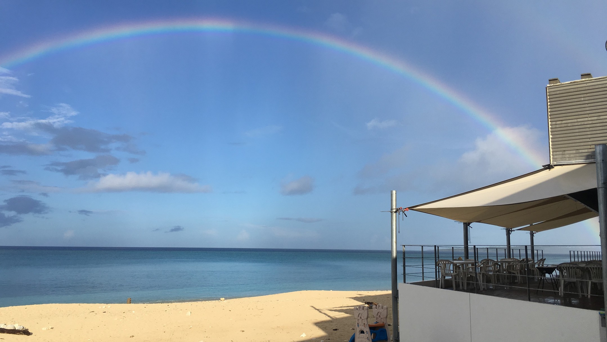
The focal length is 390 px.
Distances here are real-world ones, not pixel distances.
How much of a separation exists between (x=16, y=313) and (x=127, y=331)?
22.5 ft

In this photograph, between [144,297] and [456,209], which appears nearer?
[456,209]

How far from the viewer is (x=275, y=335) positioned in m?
10.1

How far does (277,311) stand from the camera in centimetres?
1412

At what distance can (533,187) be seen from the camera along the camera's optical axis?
19.6 feet

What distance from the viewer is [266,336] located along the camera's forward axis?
1005 centimetres

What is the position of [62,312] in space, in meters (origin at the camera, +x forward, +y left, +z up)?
(15.06, 9.28, -5.45)

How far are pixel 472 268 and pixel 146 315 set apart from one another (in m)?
11.2

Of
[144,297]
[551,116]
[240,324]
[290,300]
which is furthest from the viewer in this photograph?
[144,297]

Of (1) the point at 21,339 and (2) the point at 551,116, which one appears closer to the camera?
(2) the point at 551,116

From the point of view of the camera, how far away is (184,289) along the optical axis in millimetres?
31281

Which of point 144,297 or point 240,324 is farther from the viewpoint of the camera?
point 144,297

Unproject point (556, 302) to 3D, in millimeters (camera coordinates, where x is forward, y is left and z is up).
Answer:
(5746, -3718, -1939)

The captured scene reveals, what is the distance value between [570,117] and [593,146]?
74cm

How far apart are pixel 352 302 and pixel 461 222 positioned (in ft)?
23.2

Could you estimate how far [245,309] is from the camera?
15.1 metres

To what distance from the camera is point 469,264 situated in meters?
7.90

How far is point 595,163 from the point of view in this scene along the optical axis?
15.6 ft

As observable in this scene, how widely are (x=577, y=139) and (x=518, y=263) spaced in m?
2.78

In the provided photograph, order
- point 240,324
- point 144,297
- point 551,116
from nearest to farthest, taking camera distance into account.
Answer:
point 551,116 < point 240,324 < point 144,297

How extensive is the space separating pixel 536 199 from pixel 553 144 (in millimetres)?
3124

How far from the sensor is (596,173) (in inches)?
201

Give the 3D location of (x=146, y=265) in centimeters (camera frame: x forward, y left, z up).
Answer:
(5919, 2372, -1430)
